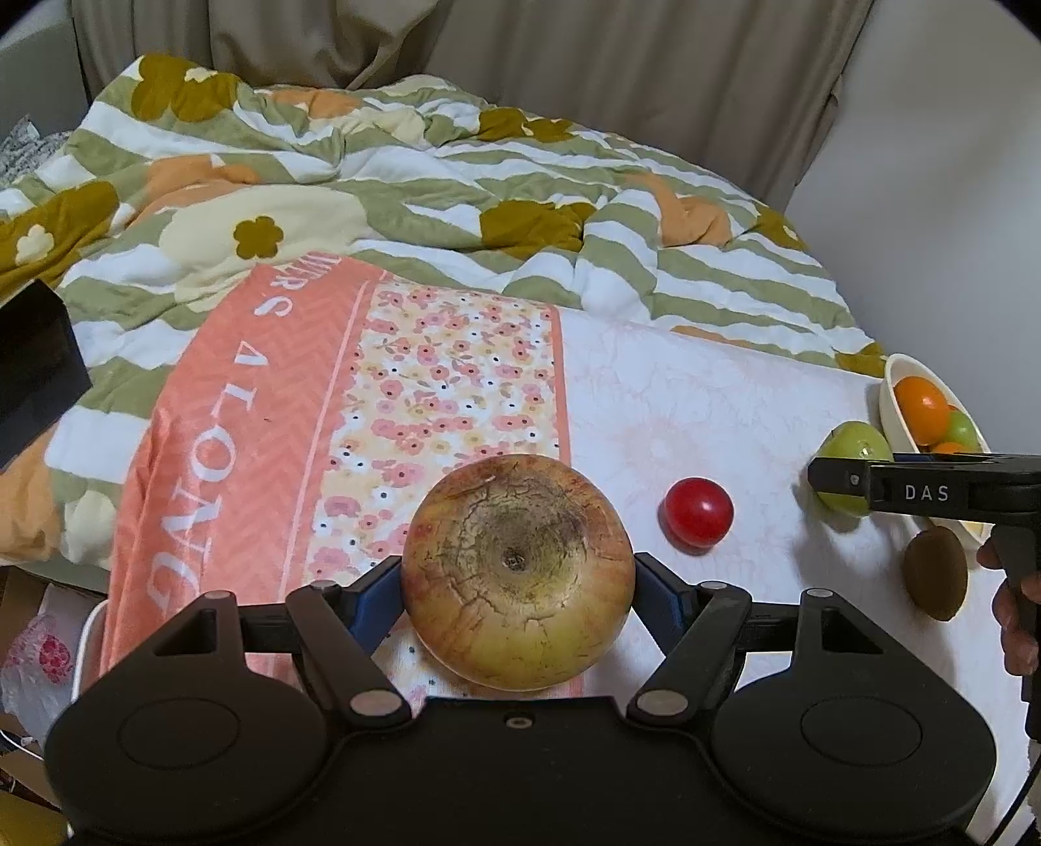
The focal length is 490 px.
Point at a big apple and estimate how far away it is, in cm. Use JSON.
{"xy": [517, 574], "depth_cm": 12.1}
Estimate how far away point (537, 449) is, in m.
0.227
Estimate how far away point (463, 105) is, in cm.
86.1
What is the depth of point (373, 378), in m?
0.227
